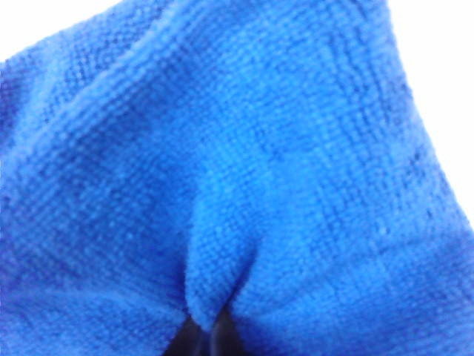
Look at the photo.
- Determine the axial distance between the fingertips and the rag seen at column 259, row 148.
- 11 millimeters along the approach axis.
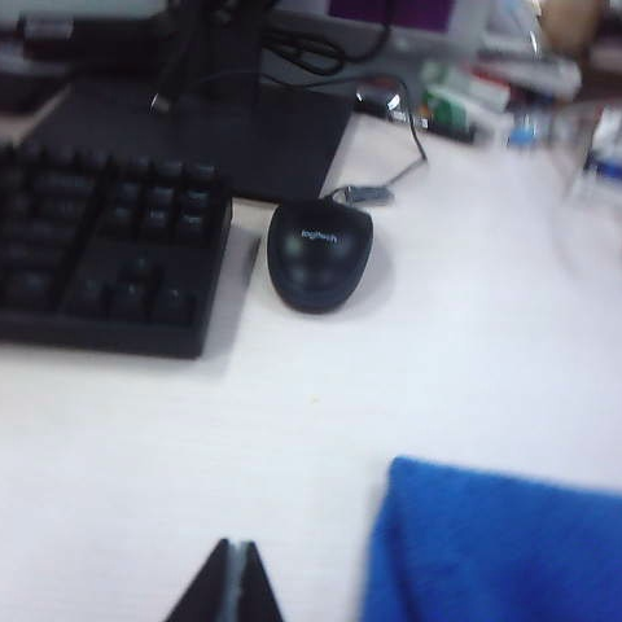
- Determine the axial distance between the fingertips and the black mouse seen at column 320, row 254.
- 234 millimeters along the approach axis.
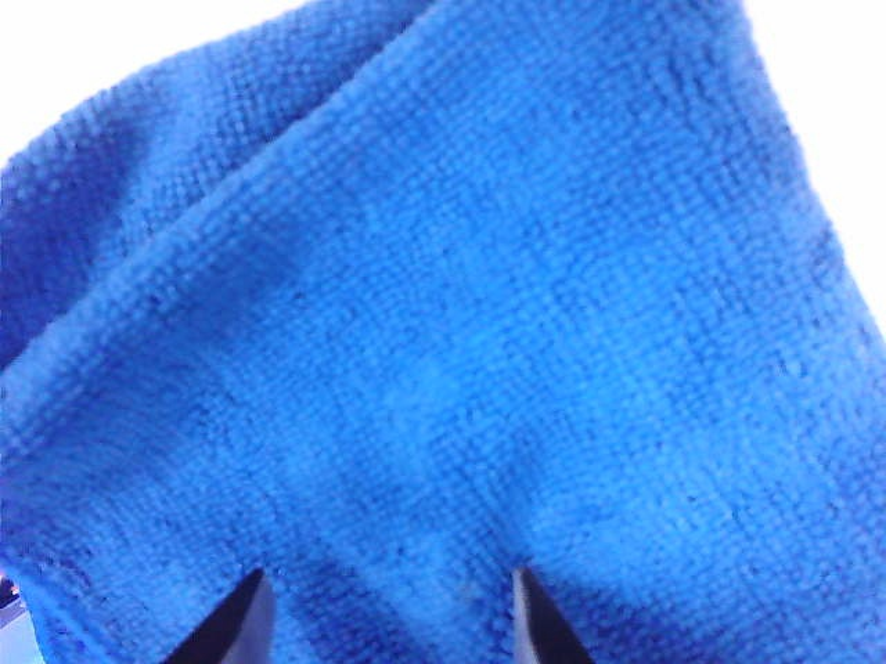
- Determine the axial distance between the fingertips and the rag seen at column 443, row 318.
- 26 millimeters along the approach axis.
